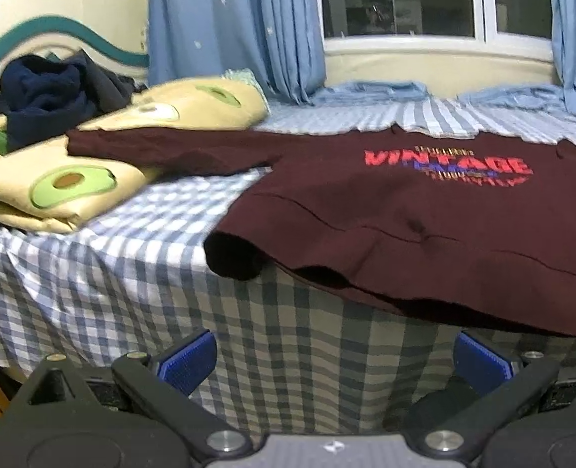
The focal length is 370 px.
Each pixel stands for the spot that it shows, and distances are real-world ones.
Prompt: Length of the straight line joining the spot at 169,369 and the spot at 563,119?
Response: 1.39 metres.

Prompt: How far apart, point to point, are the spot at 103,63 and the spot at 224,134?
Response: 1.18 metres.

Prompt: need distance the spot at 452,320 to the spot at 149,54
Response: 1.97 metres.

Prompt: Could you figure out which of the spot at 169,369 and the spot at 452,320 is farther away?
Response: The spot at 452,320.

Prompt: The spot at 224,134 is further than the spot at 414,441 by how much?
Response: 0.67 metres.

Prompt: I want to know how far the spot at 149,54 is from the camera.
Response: 1.71 metres.

